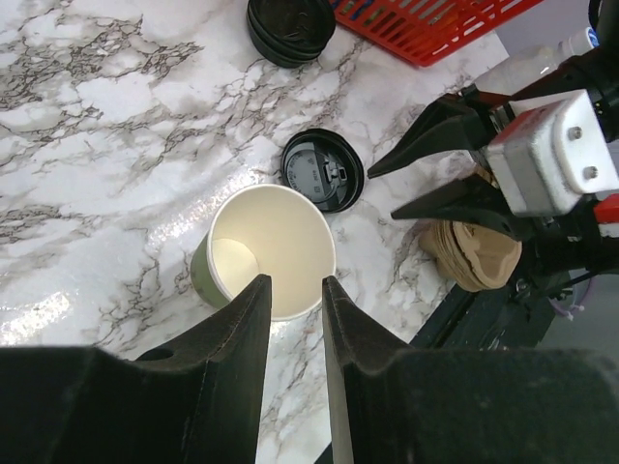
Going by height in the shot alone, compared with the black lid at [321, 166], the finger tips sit lower.
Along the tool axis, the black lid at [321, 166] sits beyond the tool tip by 24 centimeters.
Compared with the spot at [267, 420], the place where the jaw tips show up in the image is higher.
